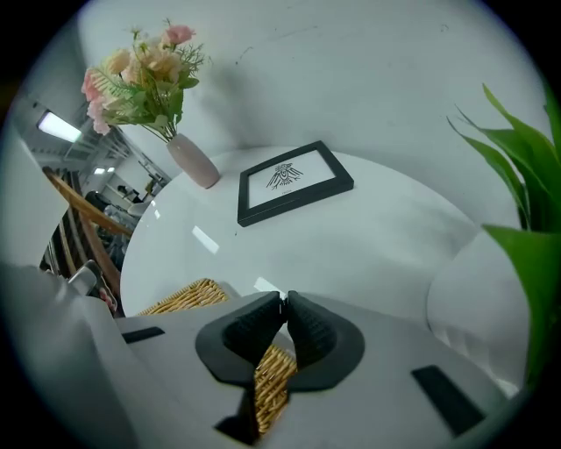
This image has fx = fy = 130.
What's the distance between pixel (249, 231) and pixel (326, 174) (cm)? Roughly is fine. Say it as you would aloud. Thirteen centimetres.
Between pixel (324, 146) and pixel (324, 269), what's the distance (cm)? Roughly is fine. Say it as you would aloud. Nineteen centimetres.
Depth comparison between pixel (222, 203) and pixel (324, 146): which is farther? Pixel (222, 203).
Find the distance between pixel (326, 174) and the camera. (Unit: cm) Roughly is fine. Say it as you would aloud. Seventeen centimetres.
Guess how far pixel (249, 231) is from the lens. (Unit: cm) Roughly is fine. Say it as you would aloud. Eighteen centimetres.
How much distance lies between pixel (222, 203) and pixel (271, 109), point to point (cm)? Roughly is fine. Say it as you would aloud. Nineteen centimetres.
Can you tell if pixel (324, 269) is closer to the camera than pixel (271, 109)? Yes.
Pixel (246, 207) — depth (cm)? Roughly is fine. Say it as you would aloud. Eighteen centimetres.
